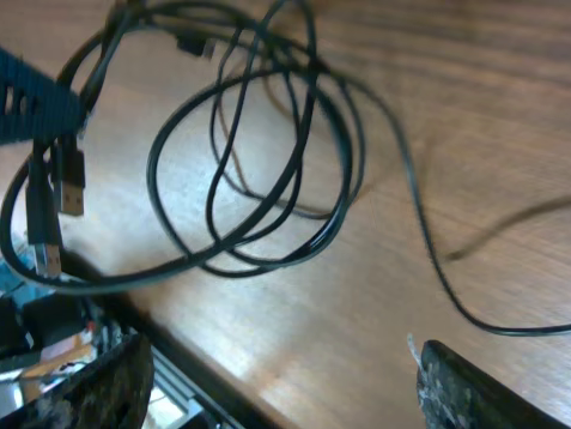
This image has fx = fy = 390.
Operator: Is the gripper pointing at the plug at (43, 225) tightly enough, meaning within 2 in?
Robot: No.
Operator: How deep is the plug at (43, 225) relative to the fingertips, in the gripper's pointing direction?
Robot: Roughly 6.6 cm ahead of the tips.
